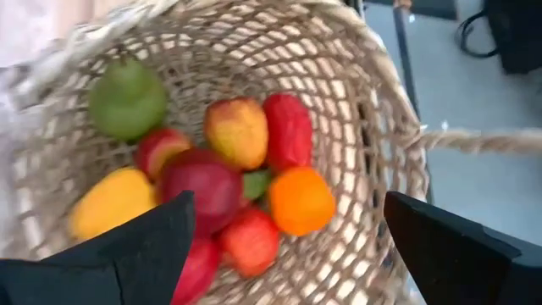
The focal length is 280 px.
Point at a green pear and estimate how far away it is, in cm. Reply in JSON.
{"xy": [127, 100], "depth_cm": 26.7}
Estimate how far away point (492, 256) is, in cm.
6.3
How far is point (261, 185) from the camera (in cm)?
31.6
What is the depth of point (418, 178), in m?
0.201
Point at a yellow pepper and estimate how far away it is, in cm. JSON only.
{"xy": [110, 201], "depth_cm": 24.7}
